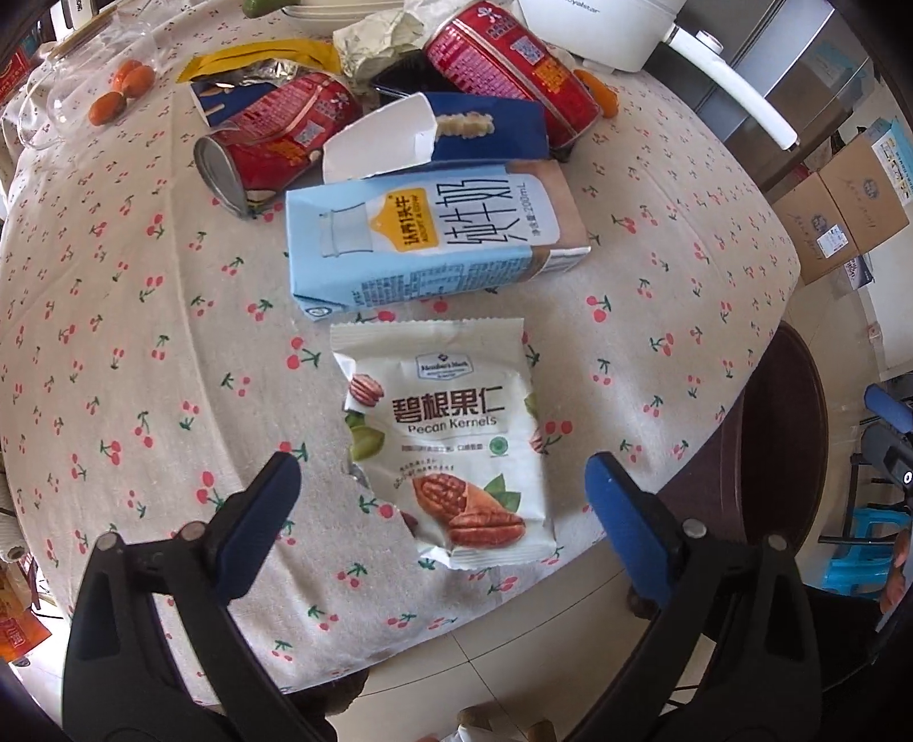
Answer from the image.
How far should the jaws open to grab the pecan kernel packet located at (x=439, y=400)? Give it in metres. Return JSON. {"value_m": 0.070}
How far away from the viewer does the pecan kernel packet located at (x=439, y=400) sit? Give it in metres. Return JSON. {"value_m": 0.129}
